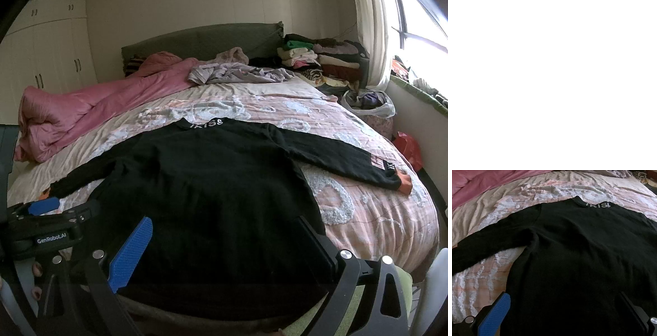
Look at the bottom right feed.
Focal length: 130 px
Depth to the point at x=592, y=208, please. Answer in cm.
38.7
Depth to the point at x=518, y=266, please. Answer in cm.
22.8
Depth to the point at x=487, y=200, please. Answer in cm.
55.4
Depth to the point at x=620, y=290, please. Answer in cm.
19.8
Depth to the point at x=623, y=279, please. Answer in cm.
21.0
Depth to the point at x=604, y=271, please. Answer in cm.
22.2
